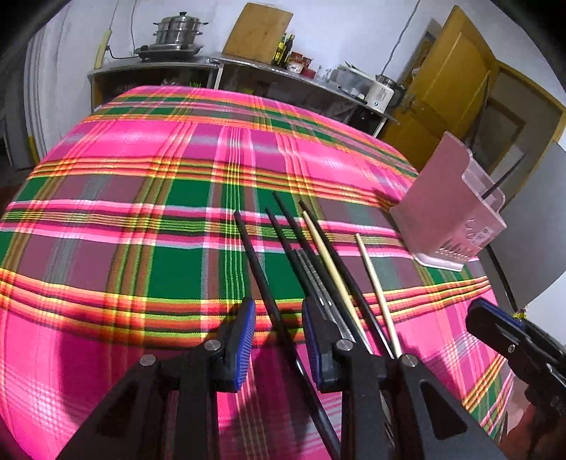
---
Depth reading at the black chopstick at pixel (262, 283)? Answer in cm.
The camera is 14.3 cm from the black chopstick at pixel (262, 283).

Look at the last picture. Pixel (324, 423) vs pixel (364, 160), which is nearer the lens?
Pixel (324, 423) is closer to the camera.

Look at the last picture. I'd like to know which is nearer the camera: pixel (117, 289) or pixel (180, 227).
Pretty sure it's pixel (117, 289).

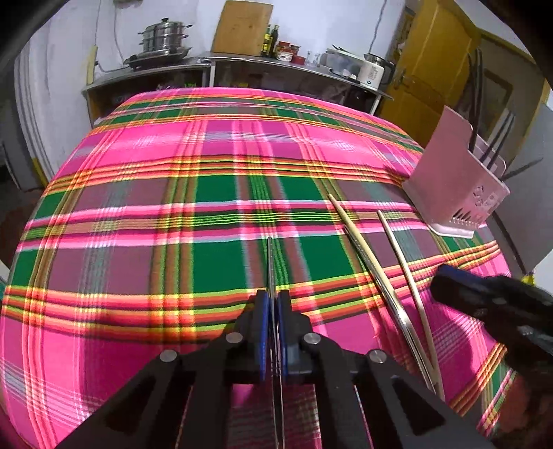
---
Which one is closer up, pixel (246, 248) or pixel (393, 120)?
Should be pixel (246, 248).

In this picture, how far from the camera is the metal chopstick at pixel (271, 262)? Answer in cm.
Maybe 14.4 cm.

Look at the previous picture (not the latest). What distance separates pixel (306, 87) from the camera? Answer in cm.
The camera is 118.0 cm from pixel (306, 87).

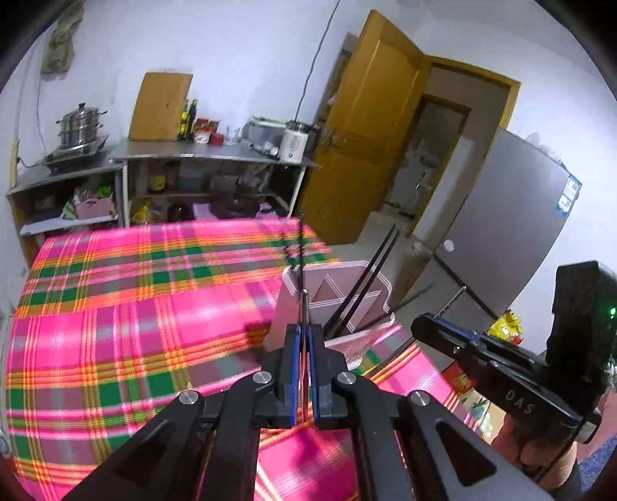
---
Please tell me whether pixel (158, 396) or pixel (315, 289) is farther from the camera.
Pixel (315, 289), it's more distant.

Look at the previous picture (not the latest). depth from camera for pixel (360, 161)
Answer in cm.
26.2 cm or so.

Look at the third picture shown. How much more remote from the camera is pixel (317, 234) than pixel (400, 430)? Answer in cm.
187.4 cm more distance.

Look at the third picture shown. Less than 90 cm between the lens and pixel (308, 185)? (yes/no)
No.

